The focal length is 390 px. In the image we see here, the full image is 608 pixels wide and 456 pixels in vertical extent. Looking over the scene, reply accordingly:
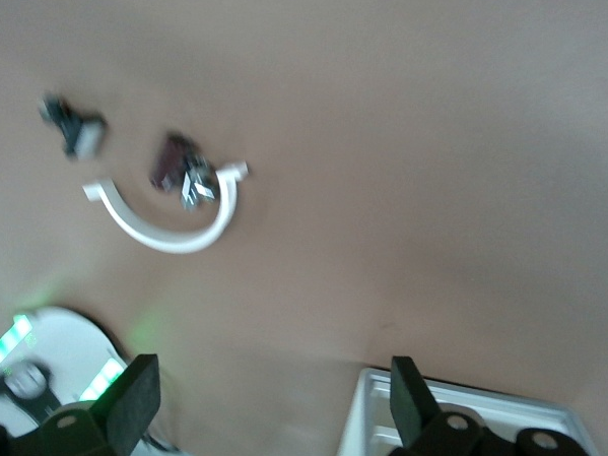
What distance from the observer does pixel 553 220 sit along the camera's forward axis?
39.7 cm

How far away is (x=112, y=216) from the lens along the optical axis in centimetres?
48.7

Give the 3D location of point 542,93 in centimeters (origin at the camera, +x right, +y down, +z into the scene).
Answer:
(20.7, -11.6, 34.1)

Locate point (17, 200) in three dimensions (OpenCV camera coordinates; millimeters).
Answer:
(-368, -35, 497)

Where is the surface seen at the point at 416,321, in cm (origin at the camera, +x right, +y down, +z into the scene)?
(14.0, 11.7, 49.1)

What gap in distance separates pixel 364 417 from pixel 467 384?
0.534 feet

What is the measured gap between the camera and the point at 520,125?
357 mm

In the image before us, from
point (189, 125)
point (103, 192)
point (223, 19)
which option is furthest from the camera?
point (103, 192)

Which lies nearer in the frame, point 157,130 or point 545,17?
point 545,17

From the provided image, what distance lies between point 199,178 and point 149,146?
6.8cm

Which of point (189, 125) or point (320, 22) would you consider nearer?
point (320, 22)

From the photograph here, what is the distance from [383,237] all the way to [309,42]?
8.42 inches

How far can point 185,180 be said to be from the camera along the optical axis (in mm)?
421

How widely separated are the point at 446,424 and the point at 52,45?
469 millimetres

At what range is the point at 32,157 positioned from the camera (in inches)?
18.14

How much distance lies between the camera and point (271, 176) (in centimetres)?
42.2

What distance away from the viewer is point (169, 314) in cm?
55.7

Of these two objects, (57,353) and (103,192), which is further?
(57,353)

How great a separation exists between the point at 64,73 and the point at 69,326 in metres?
0.363

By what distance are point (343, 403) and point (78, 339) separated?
0.405 metres

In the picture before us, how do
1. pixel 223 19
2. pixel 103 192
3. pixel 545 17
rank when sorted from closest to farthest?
pixel 545 17
pixel 223 19
pixel 103 192

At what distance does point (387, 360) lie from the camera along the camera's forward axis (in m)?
0.533

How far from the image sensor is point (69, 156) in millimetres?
420
